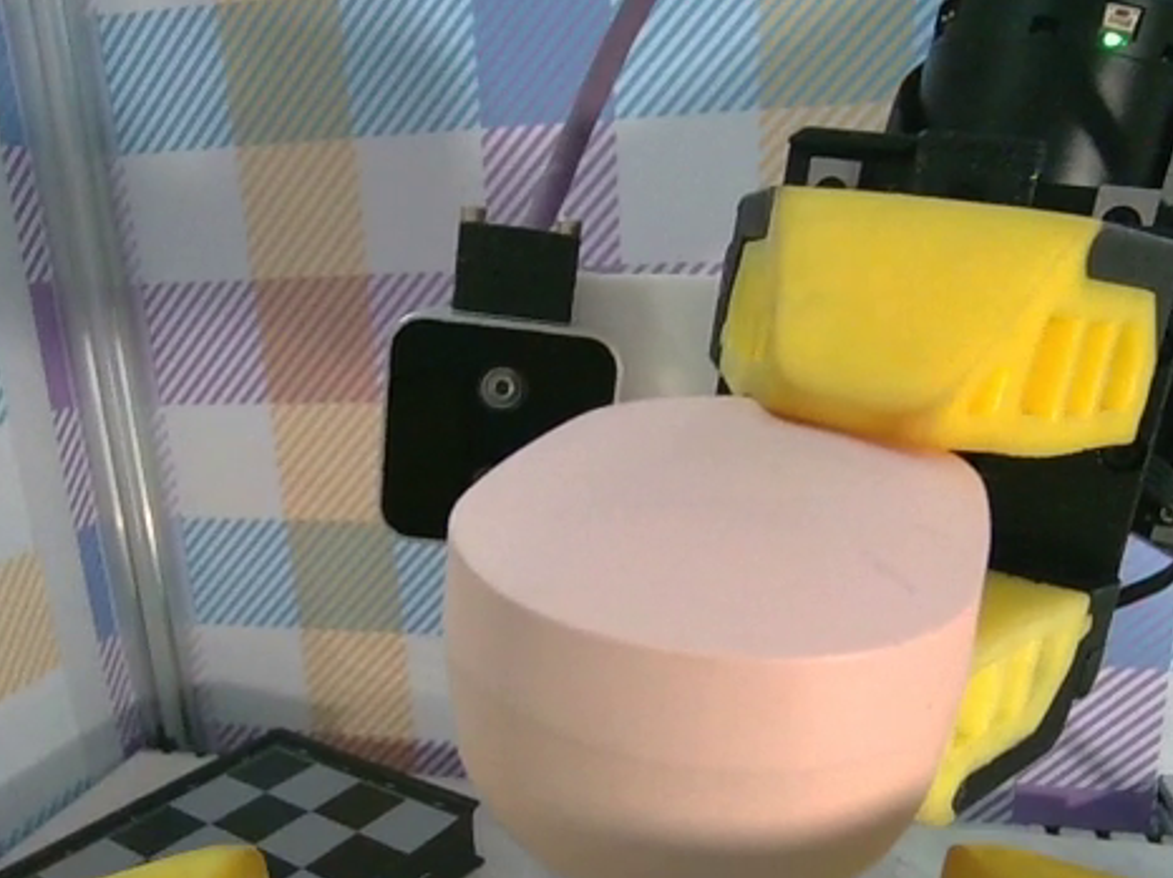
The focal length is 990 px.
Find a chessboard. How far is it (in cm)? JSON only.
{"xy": [361, 841], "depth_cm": 54.5}
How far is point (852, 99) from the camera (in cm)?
58.2
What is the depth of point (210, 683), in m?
0.80
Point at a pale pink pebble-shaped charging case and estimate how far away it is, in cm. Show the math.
Pixel: (713, 602)
Edge pixels: (445, 609), (956, 699)
Apparent size = √((956 - 445)² + (699 - 609)²) = 519 px
Real size ≈ 3.5 cm
Distance from the camera = focal length · real size / apparent size = 990 · 3.5 / 519 = 6.7 cm
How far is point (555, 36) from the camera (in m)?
0.61
